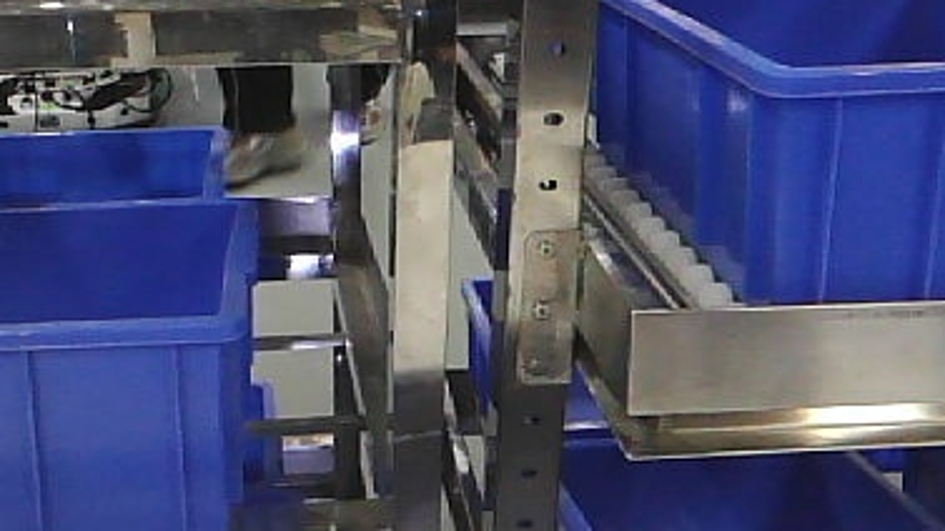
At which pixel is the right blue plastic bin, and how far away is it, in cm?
(863, 128), 74.3 cm
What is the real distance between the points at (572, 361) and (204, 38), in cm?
36.3
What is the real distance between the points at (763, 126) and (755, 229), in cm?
6.8
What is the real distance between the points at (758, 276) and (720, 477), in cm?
68.5
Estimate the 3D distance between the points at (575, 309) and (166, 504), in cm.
32.4
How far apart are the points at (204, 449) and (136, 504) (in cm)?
6.3
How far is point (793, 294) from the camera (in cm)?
77.0
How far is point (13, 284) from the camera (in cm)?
116.9
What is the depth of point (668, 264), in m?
0.912
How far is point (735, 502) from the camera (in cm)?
142.7
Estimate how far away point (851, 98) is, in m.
0.726
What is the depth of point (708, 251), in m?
0.872
